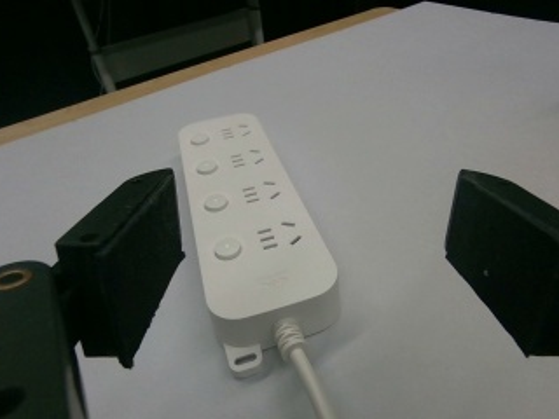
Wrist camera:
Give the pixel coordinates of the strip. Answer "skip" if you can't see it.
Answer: (255,222)
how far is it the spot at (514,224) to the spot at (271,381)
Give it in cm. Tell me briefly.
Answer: Somewhere around 14.2cm.
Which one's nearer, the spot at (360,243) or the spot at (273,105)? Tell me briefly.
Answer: The spot at (360,243), by the look of it.
